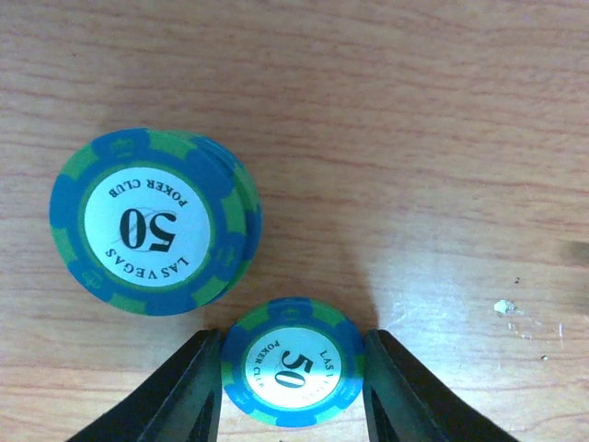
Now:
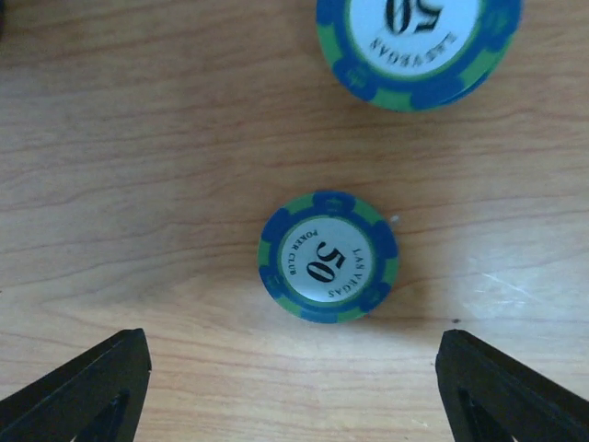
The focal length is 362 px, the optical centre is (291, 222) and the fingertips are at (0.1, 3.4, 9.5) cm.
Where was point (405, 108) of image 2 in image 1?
[141, 313]
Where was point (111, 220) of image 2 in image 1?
out of view
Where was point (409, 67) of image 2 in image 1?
[145, 279]
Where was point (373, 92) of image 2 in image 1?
[109, 294]
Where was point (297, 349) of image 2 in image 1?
out of view
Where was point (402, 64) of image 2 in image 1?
[138, 275]
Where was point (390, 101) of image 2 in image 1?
[126, 305]
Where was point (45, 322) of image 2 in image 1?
out of view
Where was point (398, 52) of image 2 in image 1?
[134, 264]
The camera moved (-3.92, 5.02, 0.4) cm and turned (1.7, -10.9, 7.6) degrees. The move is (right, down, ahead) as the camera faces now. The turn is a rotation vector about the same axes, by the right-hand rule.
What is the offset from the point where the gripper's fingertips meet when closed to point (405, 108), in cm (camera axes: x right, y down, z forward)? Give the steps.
Same point in image 1: (141, 313)
Lens distortion: small
Without the rotation = (141, 313) rotated by (-1.7, 10.9, -7.6) degrees = (229, 333)
Disparity in y = 333 - 108 = 225 px
Pixels from centre = 333 - 222 = 111 px
Depth = (focal length · move down - pixels from centre · move ahead) / disparity = (362 · 5.02 - 111 · 0.4) / 225 = (1817.24 - 44.4) / 225 = 1772.84 / 225 = 7.9 cm
Right of the camera = (x - centre x) · depth / focal length = (405 - 291) · 7.9 / 362 = 2.5 cm
Down from the camera = (y - centre y) · depth / focal length = (108 - 222) · 7.9 / 362 = -2.5 cm
From the fingertips = (right, down, depth) - fingertips = (2.5, -2.5, 7.9) - (0.1, 3.4, 9.5) = (2.4, -5.9, -1.6) cm
Would closing now pinch that exact spot? no
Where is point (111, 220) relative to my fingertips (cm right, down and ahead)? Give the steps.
Same point in image 1: out of view, so can't triangulate
Depth ≈ 11.0 cm
Right of the camera = (x - centre x) · depth / focal length = (111 - 291) · 11.0 / 362 = -5.5 cm
Down from the camera = (y - centre y) · depth / focal length = (220 - 222) · 11.0 / 362 = -0.1 cm
From the fingertips = (right, down, depth) - fingertips = (-5.5, -0.1, 11.0) - (0.1, 3.4, 9.5) = (-5.6, -3.5, 1.5) cm
Would closing now pinch that exact spot? no
